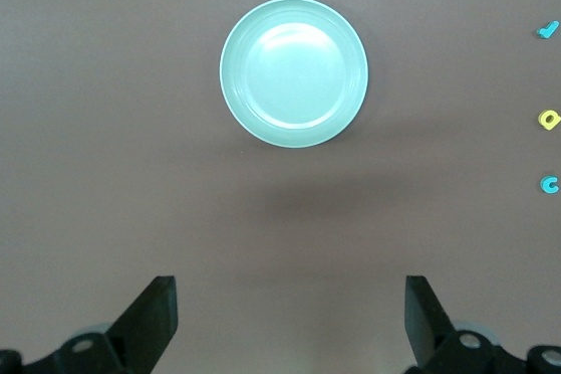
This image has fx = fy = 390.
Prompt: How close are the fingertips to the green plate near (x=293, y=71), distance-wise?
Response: 0.401 meters

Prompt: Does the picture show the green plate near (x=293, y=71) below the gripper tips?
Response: no

